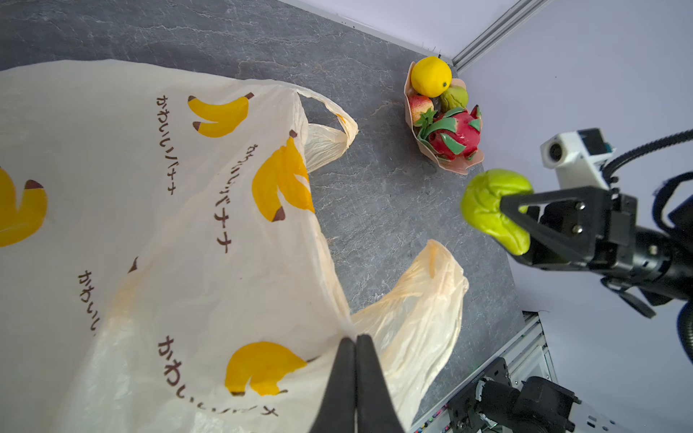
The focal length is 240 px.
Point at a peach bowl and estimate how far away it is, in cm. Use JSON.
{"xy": [449, 167], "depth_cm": 52.3}
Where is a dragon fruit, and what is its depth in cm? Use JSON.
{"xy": [456, 132], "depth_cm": 48.3}
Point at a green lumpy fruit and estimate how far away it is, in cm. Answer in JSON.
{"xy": [487, 209], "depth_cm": 25.7}
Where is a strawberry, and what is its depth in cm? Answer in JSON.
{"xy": [419, 106], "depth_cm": 46.2}
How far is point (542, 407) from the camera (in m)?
0.375
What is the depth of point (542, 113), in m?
0.611
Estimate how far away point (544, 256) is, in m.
0.259
